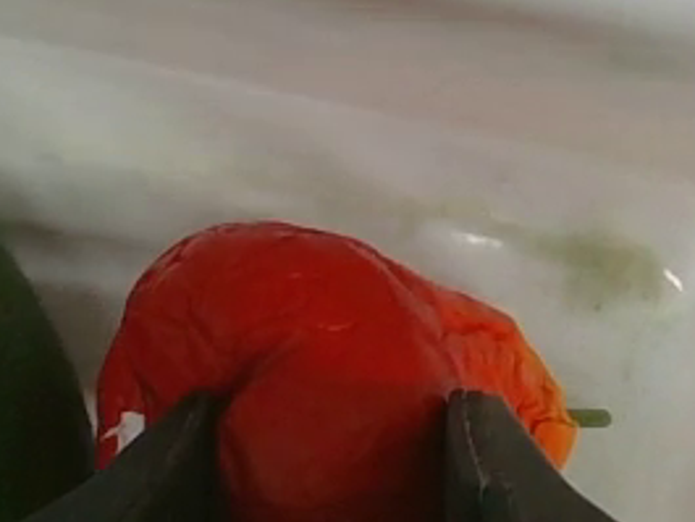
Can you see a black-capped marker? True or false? False.
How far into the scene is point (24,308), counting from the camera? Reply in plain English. Around 16.3 centimeters.
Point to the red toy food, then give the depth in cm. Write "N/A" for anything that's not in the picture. (318,326), 13.8 centimeters
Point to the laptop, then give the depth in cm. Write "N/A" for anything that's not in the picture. N/A
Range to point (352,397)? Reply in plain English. About 13.3 centimeters from the camera.
